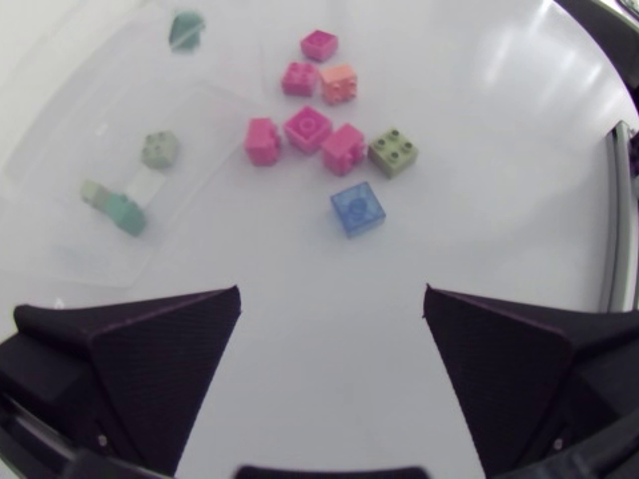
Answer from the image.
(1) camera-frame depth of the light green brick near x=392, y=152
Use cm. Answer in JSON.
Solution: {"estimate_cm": 23.9}
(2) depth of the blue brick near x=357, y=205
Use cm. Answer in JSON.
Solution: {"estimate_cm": 22.5}
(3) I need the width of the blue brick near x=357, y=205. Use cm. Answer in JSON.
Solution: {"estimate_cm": 3.2}
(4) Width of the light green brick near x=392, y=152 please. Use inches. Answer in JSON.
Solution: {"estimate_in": 1.3}
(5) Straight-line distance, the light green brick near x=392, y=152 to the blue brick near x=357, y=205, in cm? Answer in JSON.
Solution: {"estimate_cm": 5.5}
